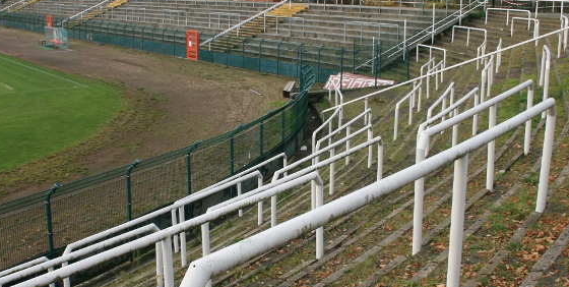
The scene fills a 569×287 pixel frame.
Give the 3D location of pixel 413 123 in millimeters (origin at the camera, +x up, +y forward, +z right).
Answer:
(421, 14348, 2728)

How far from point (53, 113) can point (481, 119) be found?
1575 cm

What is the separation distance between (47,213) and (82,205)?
63.8 inches

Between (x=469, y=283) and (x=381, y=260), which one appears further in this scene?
(x=381, y=260)

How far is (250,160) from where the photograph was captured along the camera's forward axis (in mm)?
14096

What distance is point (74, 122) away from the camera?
2096 cm

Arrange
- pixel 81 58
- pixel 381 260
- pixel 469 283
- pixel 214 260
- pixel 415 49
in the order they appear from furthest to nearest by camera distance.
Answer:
pixel 81 58 → pixel 415 49 → pixel 381 260 → pixel 469 283 → pixel 214 260

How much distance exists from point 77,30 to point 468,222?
50927 mm

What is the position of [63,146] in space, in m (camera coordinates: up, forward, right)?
(-0.07, 17.77, -5.95)

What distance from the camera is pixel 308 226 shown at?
9.04ft

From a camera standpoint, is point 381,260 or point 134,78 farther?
point 134,78

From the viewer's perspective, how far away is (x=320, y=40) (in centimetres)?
3477

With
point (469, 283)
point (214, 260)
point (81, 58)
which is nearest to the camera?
point (214, 260)

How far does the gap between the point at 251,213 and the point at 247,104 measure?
1388 centimetres

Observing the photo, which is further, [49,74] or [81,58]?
[81,58]

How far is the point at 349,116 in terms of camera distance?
61.9ft

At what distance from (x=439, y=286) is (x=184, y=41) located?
39379 mm

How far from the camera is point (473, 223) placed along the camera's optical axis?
572 cm

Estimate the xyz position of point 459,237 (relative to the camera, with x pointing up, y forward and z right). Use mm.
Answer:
(-543, 3901, 1011)

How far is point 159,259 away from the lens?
6.51 metres

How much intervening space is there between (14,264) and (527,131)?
23.4ft

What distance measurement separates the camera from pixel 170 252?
451cm

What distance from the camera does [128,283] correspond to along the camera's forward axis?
8.33 m
